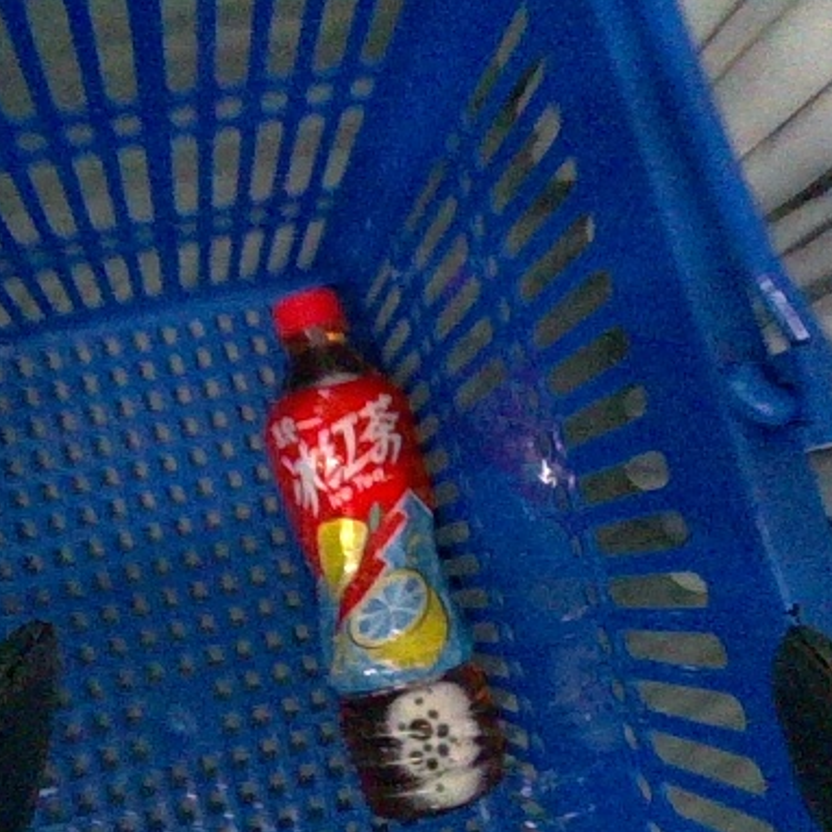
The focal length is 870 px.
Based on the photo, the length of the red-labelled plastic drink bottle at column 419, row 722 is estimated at 22 cm.
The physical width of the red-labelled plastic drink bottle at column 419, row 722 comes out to 5 cm.
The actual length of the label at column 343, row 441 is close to 12 cm.
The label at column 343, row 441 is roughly 6 cm across.
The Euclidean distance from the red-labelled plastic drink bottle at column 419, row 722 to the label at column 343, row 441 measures 11 cm.
